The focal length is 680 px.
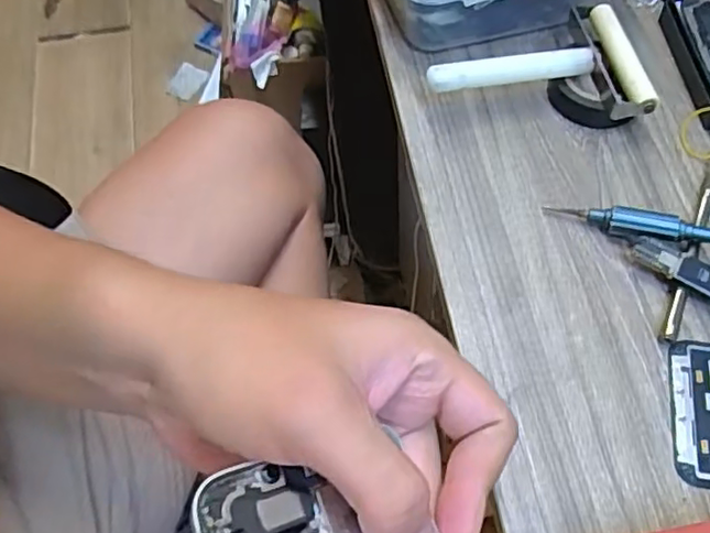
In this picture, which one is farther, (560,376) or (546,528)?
(560,376)

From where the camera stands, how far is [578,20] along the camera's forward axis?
403 millimetres

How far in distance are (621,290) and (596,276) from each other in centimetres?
1.4

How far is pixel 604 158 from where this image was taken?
36.9cm

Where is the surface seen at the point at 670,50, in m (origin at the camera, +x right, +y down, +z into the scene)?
(0.206, -0.141, 0.407)

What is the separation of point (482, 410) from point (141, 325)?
12.3 centimetres

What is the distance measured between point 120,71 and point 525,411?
1.439 metres

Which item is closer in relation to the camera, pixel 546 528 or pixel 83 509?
pixel 546 528

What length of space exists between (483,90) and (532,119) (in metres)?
0.034

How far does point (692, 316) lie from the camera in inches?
12.46

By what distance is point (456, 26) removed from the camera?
0.402 meters

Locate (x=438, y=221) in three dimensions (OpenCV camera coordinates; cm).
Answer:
(4.6, -2.4, 36.1)

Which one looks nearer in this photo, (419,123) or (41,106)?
(419,123)

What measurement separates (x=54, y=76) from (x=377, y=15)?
1.287m

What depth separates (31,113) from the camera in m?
1.513

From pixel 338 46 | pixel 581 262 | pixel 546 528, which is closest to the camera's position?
pixel 546 528

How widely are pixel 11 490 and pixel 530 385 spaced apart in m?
0.307

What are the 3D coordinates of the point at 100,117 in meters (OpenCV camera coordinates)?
(-0.533, -0.323, 1.527)

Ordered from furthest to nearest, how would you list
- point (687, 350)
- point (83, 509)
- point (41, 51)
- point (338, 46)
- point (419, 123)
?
point (41, 51), point (338, 46), point (83, 509), point (419, 123), point (687, 350)

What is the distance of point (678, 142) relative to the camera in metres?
0.370

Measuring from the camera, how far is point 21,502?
42.7 cm

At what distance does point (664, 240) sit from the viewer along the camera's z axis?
0.329 meters

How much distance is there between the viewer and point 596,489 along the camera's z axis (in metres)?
0.286
